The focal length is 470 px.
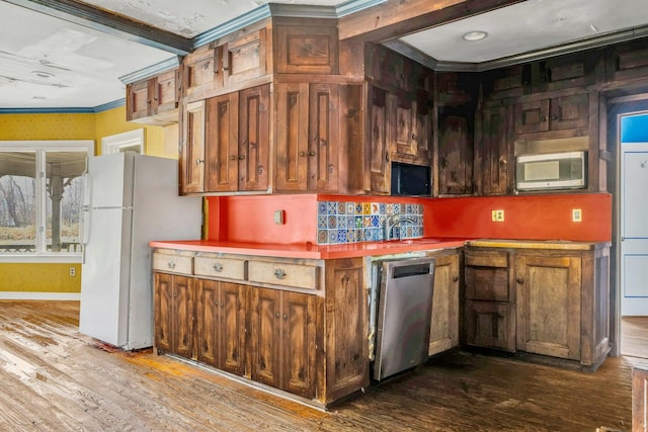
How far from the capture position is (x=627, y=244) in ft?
17.3

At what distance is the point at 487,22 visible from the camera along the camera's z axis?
130 inches

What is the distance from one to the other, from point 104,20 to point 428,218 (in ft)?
10.5

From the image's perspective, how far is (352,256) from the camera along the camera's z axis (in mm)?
2748

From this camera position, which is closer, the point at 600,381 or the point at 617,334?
the point at 600,381

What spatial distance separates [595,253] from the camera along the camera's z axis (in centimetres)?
337

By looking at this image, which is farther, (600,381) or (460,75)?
(460,75)

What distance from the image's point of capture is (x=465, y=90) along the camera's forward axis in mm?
4191

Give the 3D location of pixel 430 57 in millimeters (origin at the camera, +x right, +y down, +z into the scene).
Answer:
(900, -1339, 3992)

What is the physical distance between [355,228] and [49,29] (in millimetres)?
2809

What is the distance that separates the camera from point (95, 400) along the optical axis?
278 centimetres

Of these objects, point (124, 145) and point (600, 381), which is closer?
point (600, 381)

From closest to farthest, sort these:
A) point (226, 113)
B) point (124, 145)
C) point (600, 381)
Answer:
point (600, 381), point (226, 113), point (124, 145)

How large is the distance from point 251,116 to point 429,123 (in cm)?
159

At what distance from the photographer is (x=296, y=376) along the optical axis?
2.75 metres

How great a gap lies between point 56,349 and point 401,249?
290 centimetres

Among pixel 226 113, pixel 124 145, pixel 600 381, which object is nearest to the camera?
pixel 600 381

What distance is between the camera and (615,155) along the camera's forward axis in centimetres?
380

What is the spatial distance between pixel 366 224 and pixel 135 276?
1.92m

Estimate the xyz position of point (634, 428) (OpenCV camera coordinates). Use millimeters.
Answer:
(654, 448, 999)

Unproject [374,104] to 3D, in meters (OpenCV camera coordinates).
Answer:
(0.37, -0.82, 3.50)

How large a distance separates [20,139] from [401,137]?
5237 millimetres

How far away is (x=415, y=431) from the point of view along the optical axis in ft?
7.83
